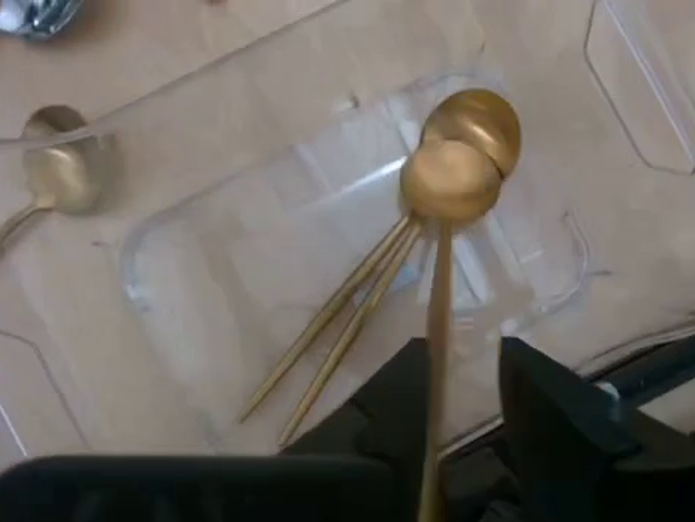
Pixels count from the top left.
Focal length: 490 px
- From the fingertips, how far forward (along the gripper axis) is the gold spoon at (447, 180)? Answer in mm. A rough figure will do. Leave out the unit.
= 143
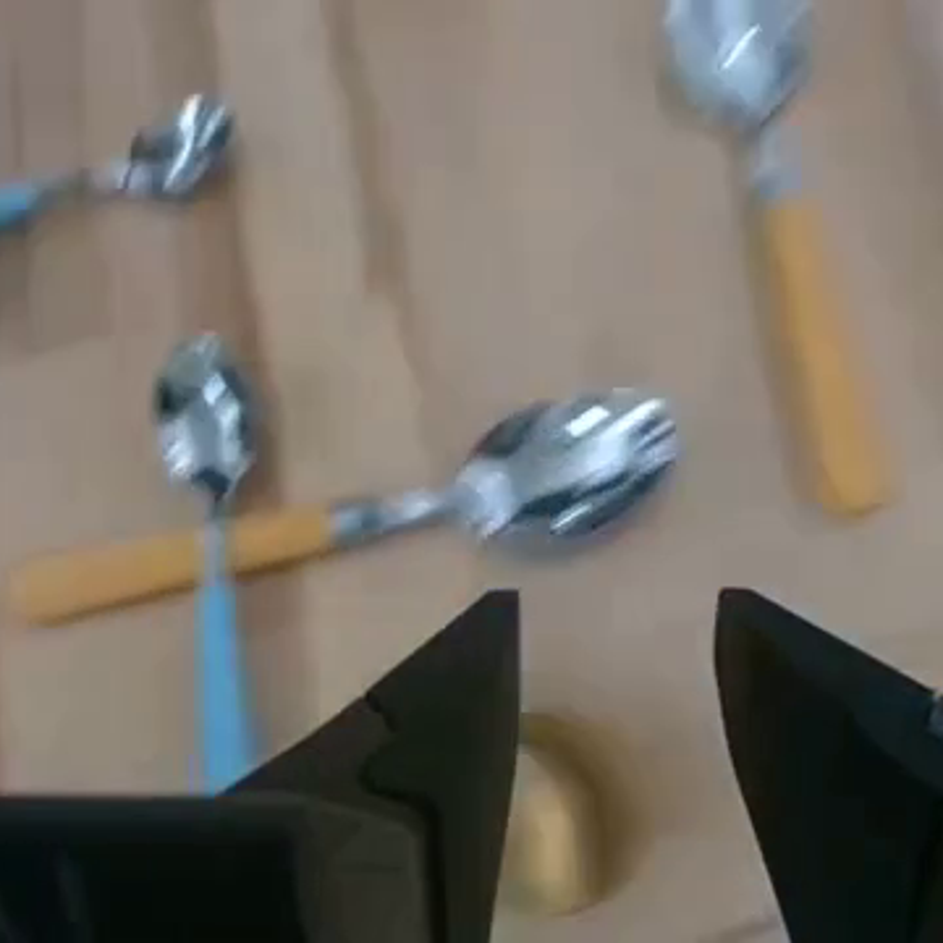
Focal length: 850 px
- From the fingertips, how far forward (along the gripper axis) is the gold spoon bowl at (559, 813)? Answer in mm. A rough figure will do. Leave out the unit.
= 71
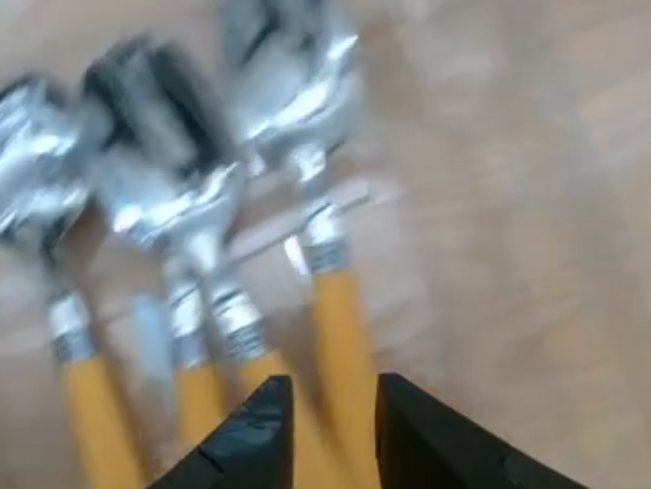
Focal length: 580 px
- From the fingertips, how far forward (along the gripper axis) is the orange-handled spoons at (174, 188)? Answer in mm. A rough figure will do. Leave out the unit.
= 87
